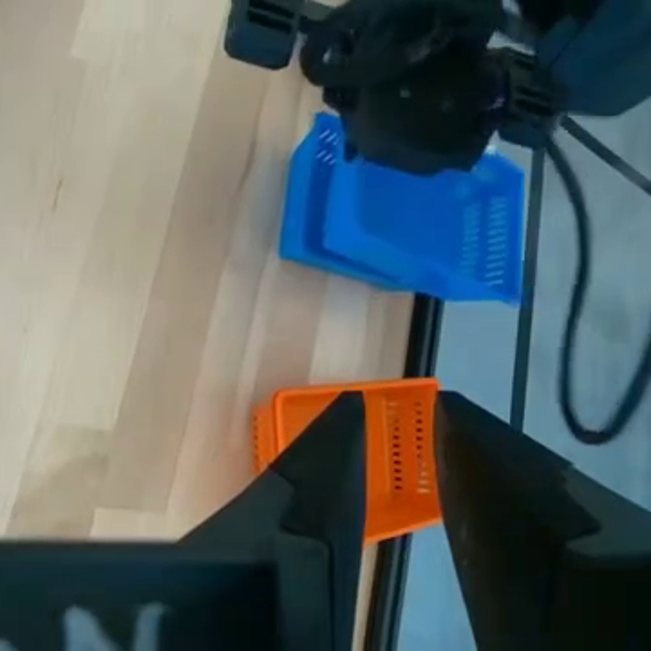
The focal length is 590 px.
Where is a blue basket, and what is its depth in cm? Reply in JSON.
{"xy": [418, 234], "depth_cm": 52.1}
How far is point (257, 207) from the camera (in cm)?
46.8
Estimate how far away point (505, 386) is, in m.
1.900
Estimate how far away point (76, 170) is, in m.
0.389
